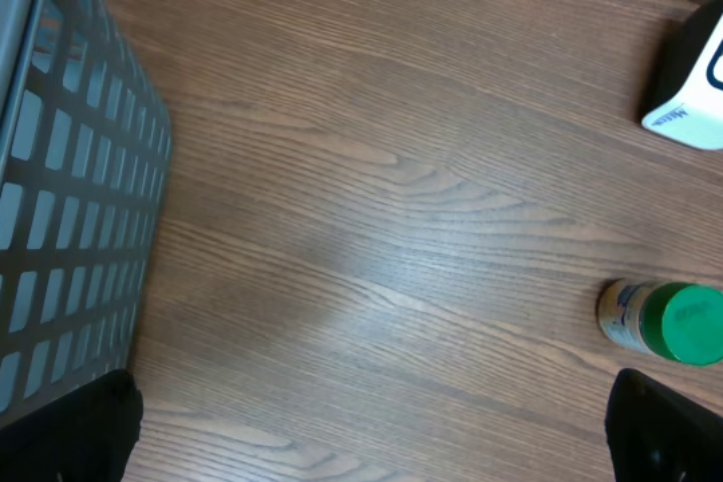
Determine how far the end effector tips are from the grey slatted basket at x=48, y=139. Use a full sentence.
The distance separating the grey slatted basket at x=48, y=139 from the fingertips is 6.4 in.
Left or right: where is the jar at x=667, y=319 relative to the jaws? Use a full sentence.
For alignment with the jar at x=667, y=319, the direction of travel is right.
Project the fingertip-to-jar at x=667, y=319 vector onto the approach axis: how long is it? Use a full sentence.
The approach depth from the fingertips to the jar at x=667, y=319 is about 8.3 in.
